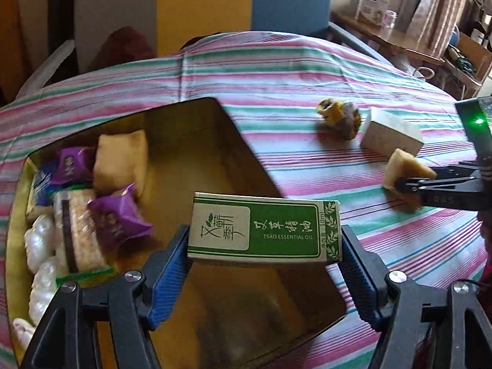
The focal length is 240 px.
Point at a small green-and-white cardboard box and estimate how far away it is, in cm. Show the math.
Pixel: (231, 228)
Opposite edges: (264, 263), (268, 197)
Size in the image = sqrt((268 - 264)**2 + (263 - 197)**2) = 66 px
Real size ~ 3.0 cm
Depth = focal length * real size / size in the image = 240 * 3.0 / 66 = 10.9 cm
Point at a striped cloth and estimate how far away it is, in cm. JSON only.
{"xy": [270, 80], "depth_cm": 44.6}
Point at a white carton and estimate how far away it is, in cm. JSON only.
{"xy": [387, 133], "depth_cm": 32.4}
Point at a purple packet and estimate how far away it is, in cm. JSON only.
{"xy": [118, 221], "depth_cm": 17.4}
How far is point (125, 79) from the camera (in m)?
0.391
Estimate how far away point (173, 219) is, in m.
0.224
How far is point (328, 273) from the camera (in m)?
0.152
